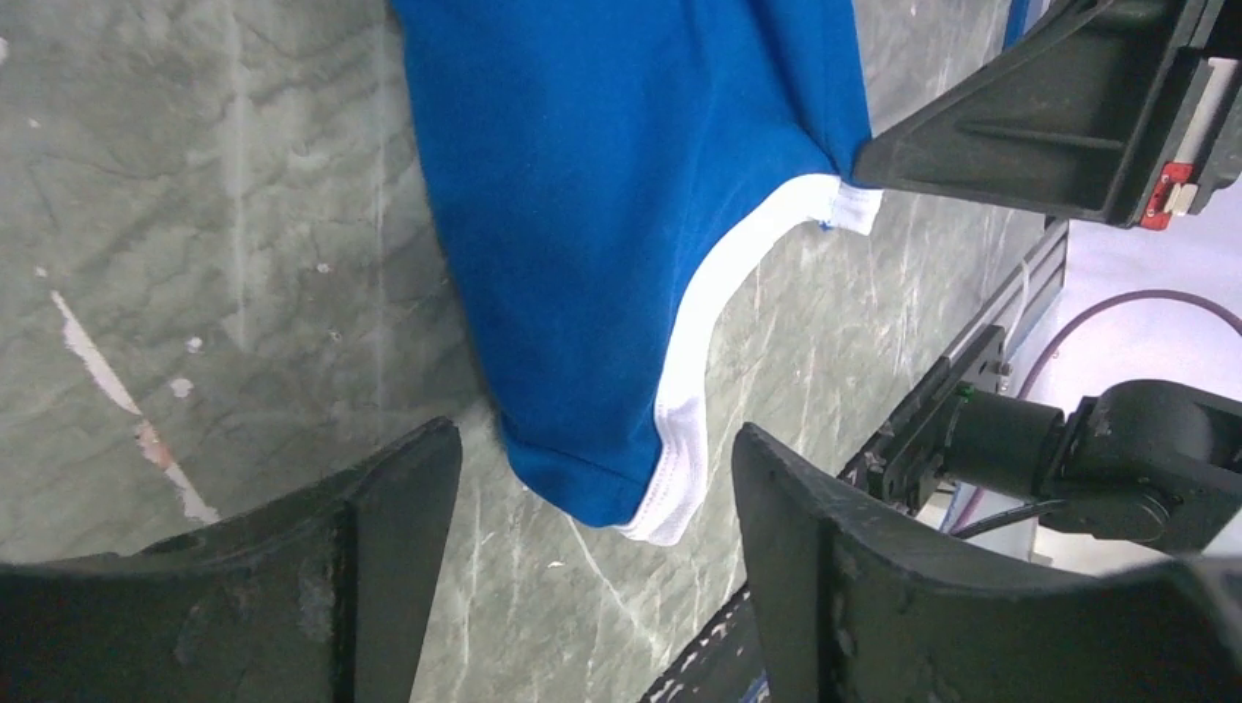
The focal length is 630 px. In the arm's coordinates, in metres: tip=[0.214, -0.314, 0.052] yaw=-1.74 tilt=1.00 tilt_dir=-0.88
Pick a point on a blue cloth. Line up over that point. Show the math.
Blue cloth: at (618, 116)
Where the gripper would land: (535, 410)
Offset right in the picture ≈ 0.021 m
Offset up in the picture ≈ 0.074 m
Picture right, in the arm's axes = (cos(yaw), sin(yaw)) = (cos(-1.74), sin(-1.74)) = (-0.168, -0.986)
Picture up, in the arm's axes = (-sin(yaw), cos(yaw)) = (0.986, -0.168)
Move = offset right * picture right + offset up * picture up = 0.021 * (-0.168, -0.986) + 0.074 * (0.986, -0.168) = (0.069, -0.033) m
New position = tip + move = (0.214, -0.314) + (0.069, -0.033) = (0.283, -0.347) m
Distance to move = sqrt(0.069^2 + (-0.033)^2) = 0.076 m
Already lined up (within 0.02 m)? 0.076 >= 0.02, so no
